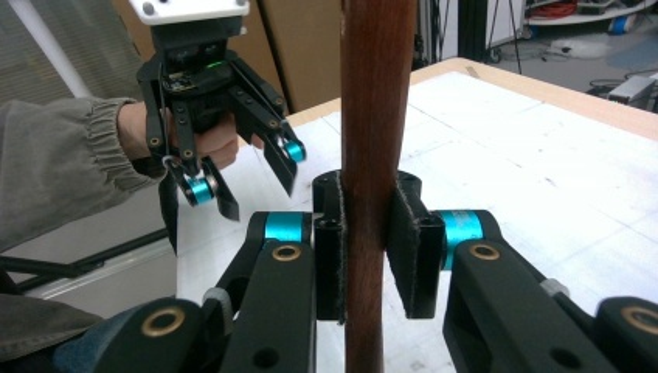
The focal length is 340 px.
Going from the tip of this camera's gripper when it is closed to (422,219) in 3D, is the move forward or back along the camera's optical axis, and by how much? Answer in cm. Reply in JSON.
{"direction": "back", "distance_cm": 3.4}

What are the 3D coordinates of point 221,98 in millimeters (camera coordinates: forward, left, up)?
(249, 80, 64)

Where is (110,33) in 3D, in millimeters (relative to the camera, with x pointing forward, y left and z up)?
(2431, 1587, 1106)

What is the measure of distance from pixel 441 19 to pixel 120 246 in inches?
63.86

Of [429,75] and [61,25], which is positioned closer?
[429,75]

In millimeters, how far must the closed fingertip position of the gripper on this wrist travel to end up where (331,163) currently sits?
337

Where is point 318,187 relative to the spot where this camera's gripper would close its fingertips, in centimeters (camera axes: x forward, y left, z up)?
(-1.7, 1.2, 0.6)

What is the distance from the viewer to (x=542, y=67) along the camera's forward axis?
2.10m

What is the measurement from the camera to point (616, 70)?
1.87m

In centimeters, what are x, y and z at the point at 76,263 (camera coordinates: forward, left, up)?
(139.2, 105.1, -32.3)

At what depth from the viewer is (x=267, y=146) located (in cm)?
23.4

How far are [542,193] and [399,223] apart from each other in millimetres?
302

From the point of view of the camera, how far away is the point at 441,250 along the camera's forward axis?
7.8cm

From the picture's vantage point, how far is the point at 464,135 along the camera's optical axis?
43.4 centimetres

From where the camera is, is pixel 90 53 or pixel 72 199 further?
pixel 90 53

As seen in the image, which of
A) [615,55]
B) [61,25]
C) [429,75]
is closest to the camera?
[429,75]

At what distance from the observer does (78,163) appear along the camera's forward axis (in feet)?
1.08

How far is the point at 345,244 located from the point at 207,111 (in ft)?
0.68

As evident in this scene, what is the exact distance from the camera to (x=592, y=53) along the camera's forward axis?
2.08 m

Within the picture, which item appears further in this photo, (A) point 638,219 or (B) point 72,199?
(B) point 72,199

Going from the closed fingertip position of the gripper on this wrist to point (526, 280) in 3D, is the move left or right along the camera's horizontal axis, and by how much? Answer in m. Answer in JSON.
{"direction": "right", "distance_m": 0.027}

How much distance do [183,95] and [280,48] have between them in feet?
5.46

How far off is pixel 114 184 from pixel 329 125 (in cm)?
31.1

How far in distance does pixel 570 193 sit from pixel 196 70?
0.34 meters

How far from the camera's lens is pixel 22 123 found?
0.32m

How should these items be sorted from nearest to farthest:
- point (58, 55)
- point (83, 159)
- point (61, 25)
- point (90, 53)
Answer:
point (83, 159)
point (58, 55)
point (61, 25)
point (90, 53)

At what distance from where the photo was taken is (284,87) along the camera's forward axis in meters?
2.00
